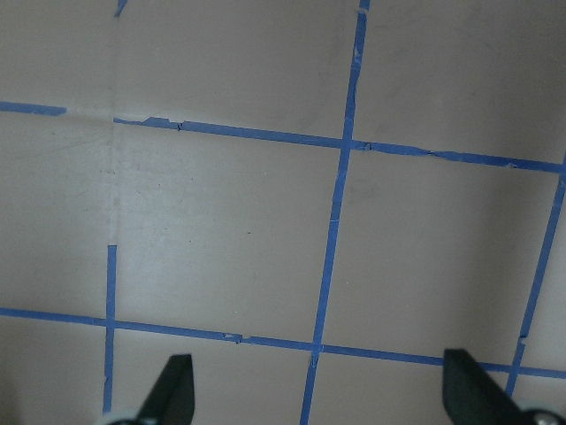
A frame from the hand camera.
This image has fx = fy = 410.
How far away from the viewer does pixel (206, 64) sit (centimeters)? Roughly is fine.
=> 43
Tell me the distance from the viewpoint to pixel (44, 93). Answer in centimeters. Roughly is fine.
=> 44
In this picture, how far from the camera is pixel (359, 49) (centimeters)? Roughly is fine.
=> 42
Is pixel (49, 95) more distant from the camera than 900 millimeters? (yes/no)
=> No
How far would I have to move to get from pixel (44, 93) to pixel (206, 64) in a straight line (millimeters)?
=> 178
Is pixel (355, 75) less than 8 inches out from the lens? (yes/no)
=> No
